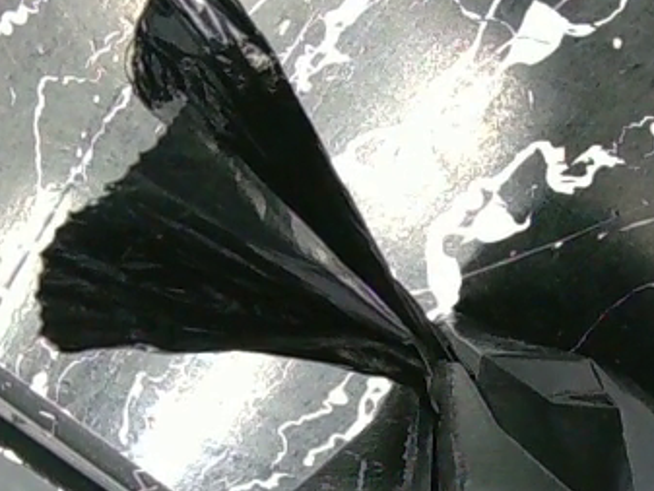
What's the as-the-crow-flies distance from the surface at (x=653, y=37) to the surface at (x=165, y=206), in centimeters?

Approx. 16.9 cm.

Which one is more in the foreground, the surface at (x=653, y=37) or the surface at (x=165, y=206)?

The surface at (x=165, y=206).

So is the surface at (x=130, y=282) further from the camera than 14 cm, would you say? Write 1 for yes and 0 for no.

0

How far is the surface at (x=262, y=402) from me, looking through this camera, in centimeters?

Approx. 31.3 cm.

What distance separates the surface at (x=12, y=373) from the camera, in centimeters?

Approx. 35.0 cm.

